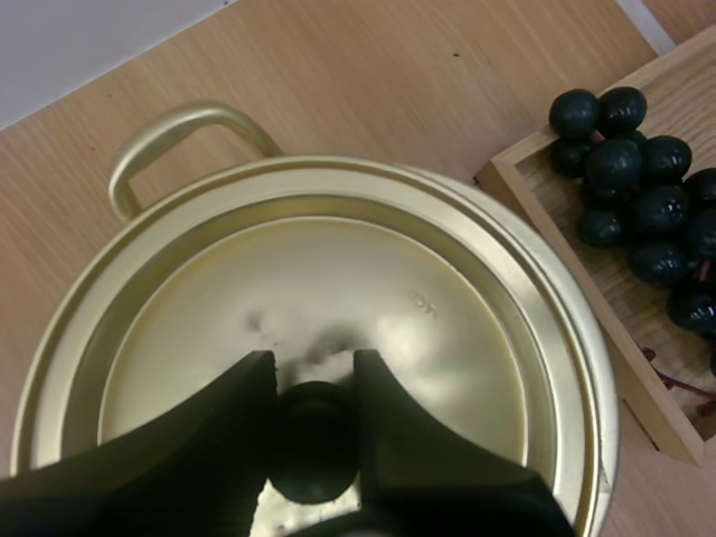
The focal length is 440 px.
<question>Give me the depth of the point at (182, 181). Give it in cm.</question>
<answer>Roughly 21.6 cm.</answer>
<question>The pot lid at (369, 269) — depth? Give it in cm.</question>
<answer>14.2 cm.</answer>
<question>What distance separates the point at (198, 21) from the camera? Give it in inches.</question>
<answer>The point at (198, 21) sits about 9.0 in away.</answer>
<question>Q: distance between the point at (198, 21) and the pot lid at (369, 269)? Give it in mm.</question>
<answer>roughly 180 mm</answer>
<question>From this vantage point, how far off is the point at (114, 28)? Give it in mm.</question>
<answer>The point at (114, 28) sits about 226 mm away.</answer>
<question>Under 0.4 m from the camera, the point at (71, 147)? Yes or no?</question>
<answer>Yes</answer>
